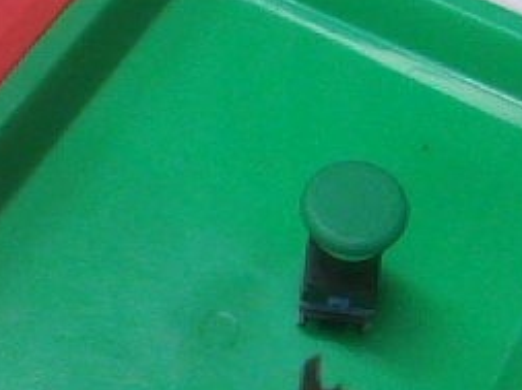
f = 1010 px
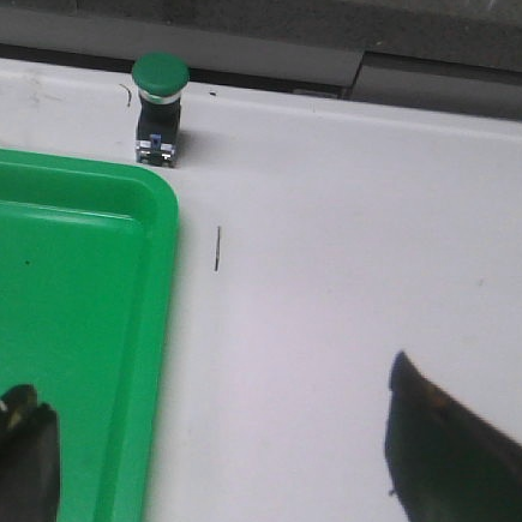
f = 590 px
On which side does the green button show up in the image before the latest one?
right

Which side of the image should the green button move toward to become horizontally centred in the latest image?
right

